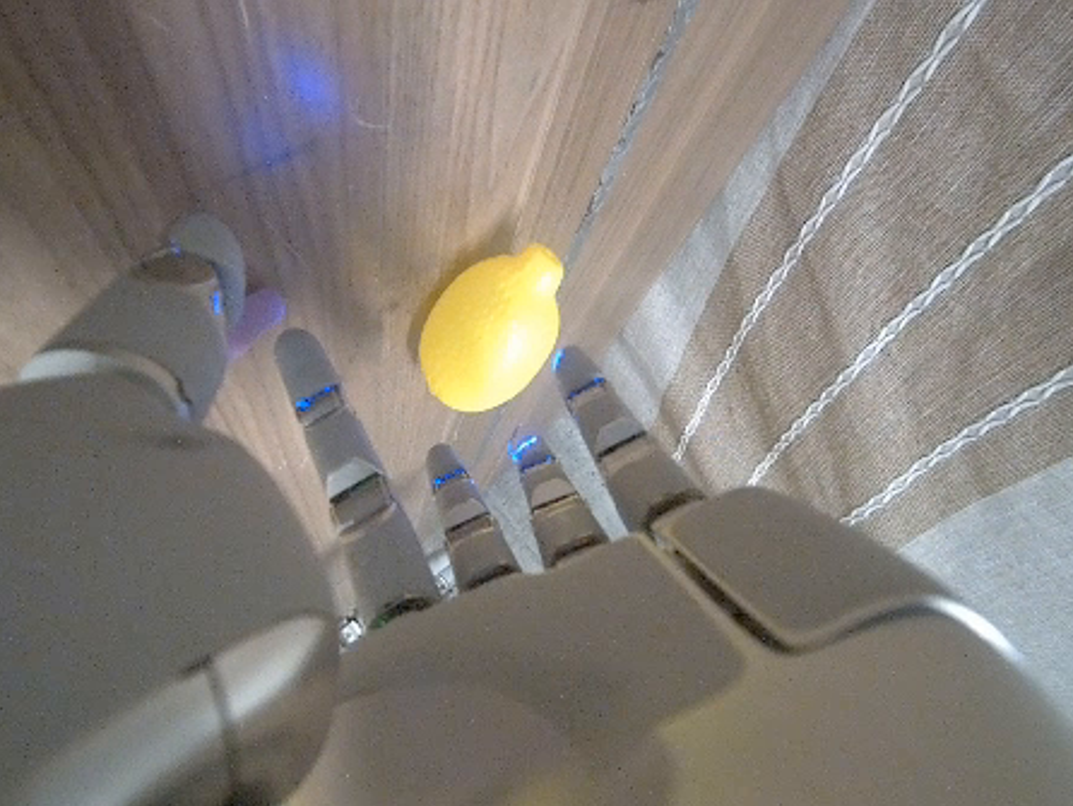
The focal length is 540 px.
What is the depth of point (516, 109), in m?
0.188
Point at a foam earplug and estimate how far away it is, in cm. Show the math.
Location: (489, 330)
Opposite edges: (434, 396), (557, 255)
Size in the image = √((557 − 434)² + (396 − 255)²) = 187 px
Actual size ≈ 8.0 cm
Distance from the camera = focal length × actual size ÷ size in the image = 540 × 8.0 ÷ 187 = 23.1 cm
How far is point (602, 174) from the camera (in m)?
0.282
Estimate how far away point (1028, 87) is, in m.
0.336
